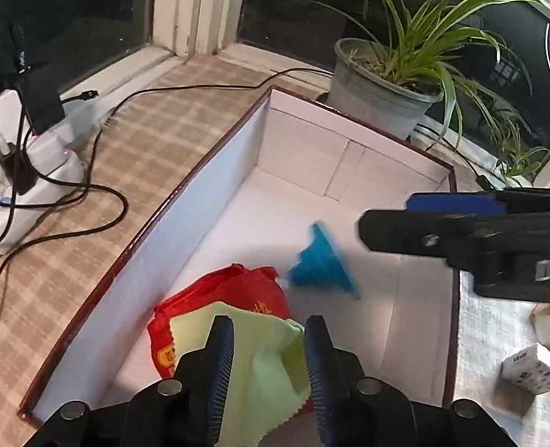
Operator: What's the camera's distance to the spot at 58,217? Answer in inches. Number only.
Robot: 10
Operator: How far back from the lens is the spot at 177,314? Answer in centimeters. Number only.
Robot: 20
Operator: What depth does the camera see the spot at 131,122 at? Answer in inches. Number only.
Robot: 15
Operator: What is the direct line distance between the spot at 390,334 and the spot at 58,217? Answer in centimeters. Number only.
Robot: 33
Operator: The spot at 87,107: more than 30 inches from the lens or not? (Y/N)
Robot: N
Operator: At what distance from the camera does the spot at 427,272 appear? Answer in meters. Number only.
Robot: 0.24
